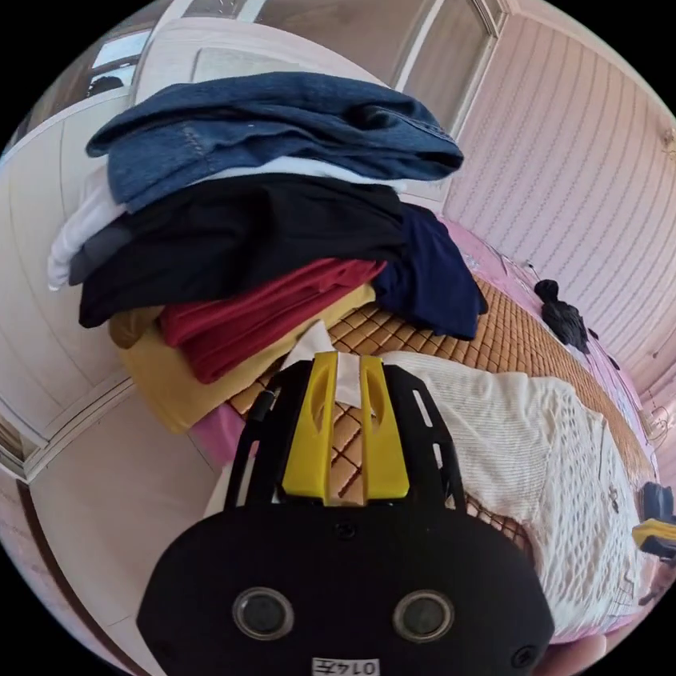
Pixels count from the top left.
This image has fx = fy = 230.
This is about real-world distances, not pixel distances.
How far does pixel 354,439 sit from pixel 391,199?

roughly 9.9in

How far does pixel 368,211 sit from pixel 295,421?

roughly 7.6in

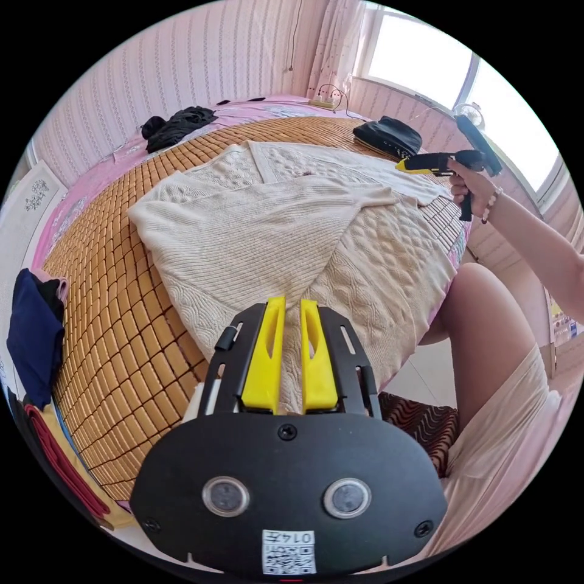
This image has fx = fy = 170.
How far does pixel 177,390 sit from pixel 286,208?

roughly 10.5in

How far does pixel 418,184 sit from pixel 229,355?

roughly 22.8in

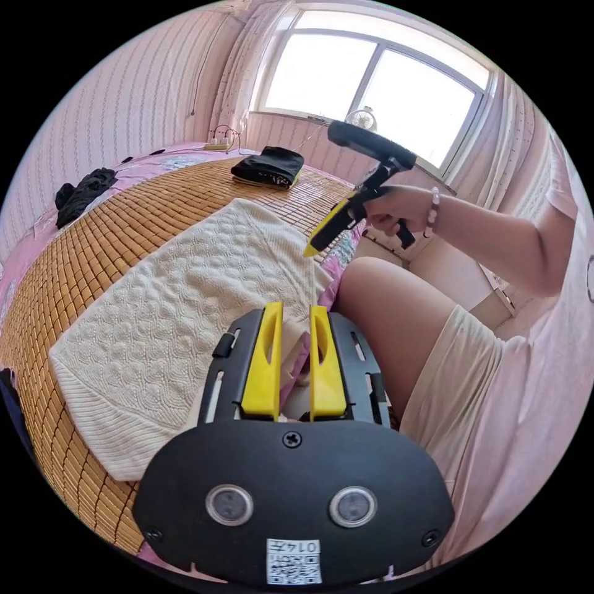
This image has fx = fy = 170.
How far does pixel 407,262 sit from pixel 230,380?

roughly 69.1in

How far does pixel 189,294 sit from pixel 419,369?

roughly 12.5in

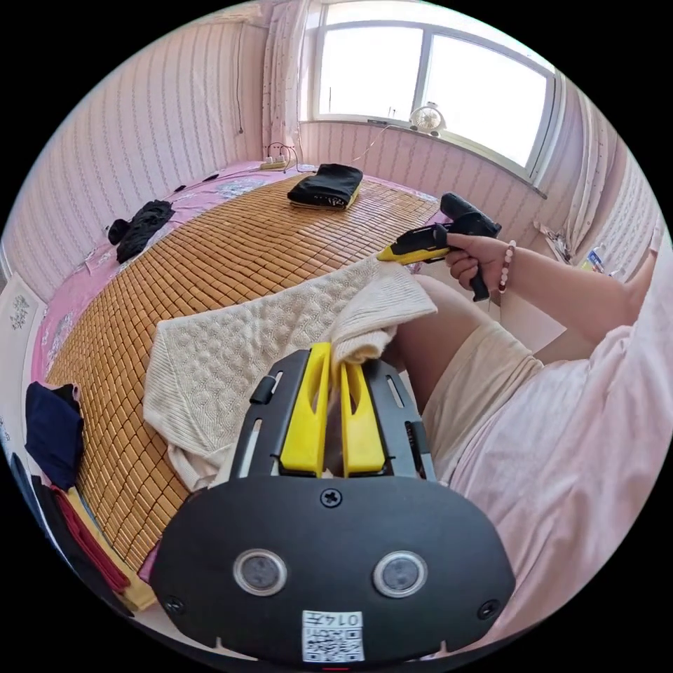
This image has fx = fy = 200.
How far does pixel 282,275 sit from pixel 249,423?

roughly 14.9in

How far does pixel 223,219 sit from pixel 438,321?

roughly 29.0in

